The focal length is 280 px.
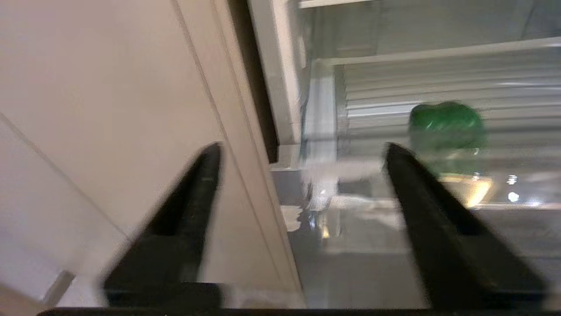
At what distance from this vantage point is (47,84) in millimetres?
432

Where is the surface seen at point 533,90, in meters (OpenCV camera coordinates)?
(0.339, -0.090, 0.374)

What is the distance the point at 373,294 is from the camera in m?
0.674

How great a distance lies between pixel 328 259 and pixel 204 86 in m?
0.406

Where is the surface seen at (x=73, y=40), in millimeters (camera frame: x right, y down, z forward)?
(-282, -158, 377)

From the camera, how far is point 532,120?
0.387 m

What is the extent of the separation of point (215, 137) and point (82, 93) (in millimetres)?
215

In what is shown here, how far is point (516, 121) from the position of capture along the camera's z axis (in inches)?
15.36

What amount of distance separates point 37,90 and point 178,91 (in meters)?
0.234

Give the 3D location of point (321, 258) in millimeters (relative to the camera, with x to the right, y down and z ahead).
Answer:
(81, 204, 570)

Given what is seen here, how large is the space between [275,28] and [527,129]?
377 mm

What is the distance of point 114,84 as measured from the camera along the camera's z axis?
0.421 meters

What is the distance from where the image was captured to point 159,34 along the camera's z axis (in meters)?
0.364

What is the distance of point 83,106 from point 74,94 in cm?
2.4

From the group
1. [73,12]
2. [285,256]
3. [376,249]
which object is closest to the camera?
[73,12]

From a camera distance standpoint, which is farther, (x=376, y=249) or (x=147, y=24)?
(x=376, y=249)

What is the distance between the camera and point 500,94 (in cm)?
38.1

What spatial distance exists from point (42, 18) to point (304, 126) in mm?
375

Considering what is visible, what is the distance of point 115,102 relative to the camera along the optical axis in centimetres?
44.6

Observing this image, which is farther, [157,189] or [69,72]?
[157,189]

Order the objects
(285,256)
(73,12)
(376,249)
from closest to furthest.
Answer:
(73,12)
(376,249)
(285,256)

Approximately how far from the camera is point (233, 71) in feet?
1.303

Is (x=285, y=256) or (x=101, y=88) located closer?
(x=101, y=88)
